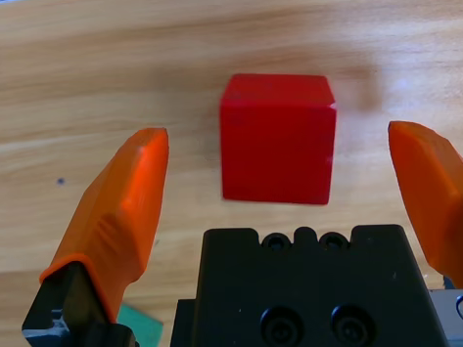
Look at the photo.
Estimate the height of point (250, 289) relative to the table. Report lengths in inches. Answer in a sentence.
Its height is 4.3 inches.
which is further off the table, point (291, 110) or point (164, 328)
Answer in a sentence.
It's point (291, 110).
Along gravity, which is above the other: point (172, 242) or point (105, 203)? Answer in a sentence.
Point (105, 203) is higher.
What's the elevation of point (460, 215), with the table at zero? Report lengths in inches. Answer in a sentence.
It's 3.1 inches up.
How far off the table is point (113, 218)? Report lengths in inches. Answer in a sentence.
It's 3.5 inches up.
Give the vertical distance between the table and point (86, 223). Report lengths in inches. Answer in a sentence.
It's 3.6 inches up.
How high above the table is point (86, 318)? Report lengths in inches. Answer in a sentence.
Its height is 4.2 inches.
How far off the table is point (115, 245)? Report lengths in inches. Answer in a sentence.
Its height is 3.5 inches.
